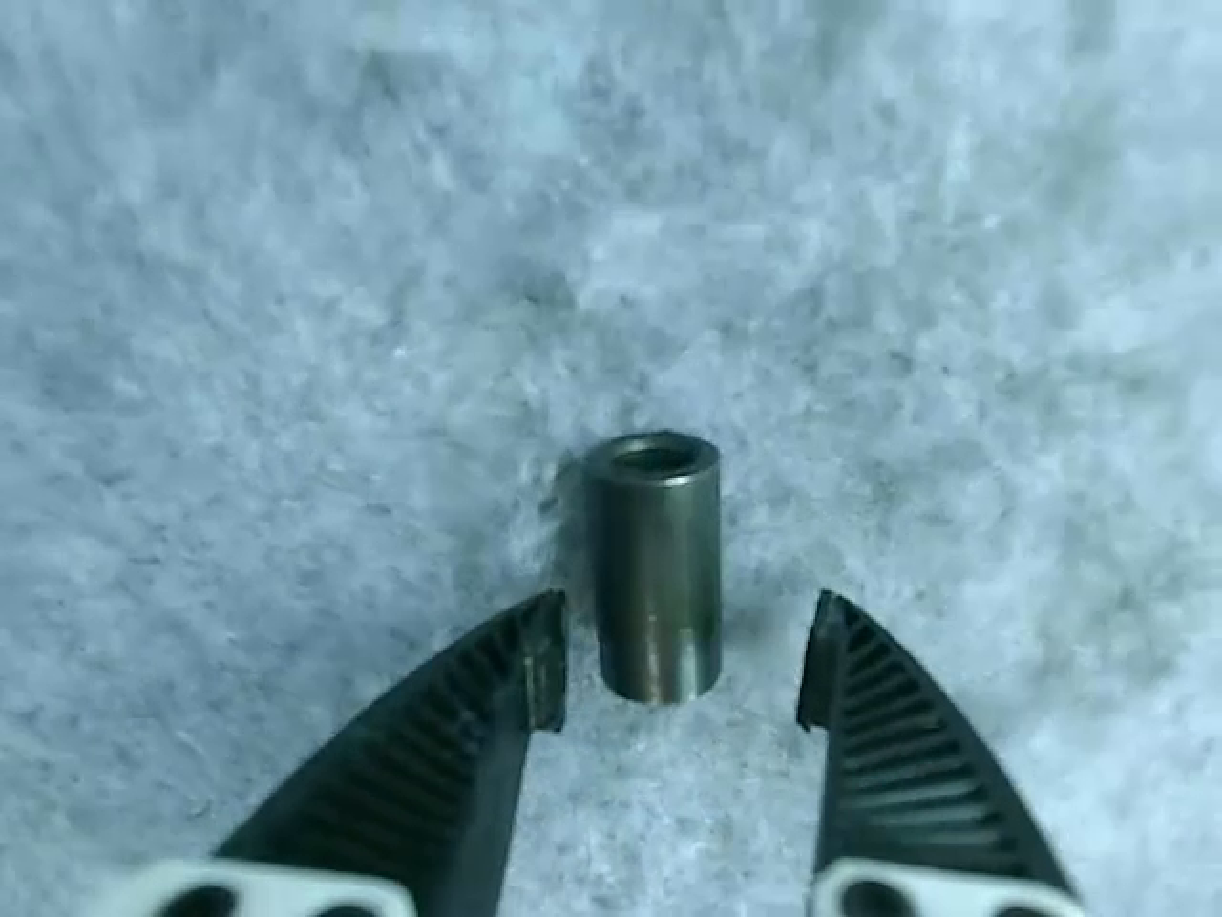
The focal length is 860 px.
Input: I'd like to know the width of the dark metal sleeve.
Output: 18 millimetres
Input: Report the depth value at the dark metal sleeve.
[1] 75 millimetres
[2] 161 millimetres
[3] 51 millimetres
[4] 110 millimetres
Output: 4
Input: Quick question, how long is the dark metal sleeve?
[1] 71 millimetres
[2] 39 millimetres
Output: 2
